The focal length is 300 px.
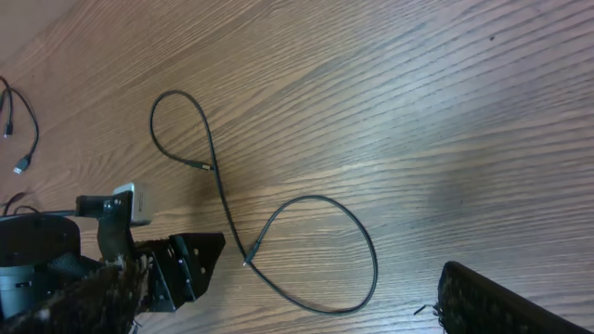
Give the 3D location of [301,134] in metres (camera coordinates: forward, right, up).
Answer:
(0.365, 0.008, 0.037)

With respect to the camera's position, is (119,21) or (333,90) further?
(119,21)

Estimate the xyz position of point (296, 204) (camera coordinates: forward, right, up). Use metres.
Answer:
(0.378, 0.003, -0.049)

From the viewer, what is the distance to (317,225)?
1.214 ft

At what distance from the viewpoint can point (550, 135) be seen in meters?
0.267

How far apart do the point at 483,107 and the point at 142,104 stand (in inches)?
17.96

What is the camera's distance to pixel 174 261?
11.49 inches

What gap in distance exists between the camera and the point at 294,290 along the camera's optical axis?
0.395 m

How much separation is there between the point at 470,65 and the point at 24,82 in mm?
768

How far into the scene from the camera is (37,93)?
577 millimetres

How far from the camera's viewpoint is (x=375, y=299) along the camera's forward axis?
1.152ft

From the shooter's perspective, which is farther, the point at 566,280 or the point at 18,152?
the point at 18,152

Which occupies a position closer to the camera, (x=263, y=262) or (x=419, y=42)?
(x=419, y=42)

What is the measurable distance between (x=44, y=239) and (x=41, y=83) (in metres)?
0.528

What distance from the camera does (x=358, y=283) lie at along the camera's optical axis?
0.358 meters

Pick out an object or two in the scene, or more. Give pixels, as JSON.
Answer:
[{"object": "whole looped cable", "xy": [371, 270]}]

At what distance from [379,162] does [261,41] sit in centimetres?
20.6

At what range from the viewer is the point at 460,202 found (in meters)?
0.303
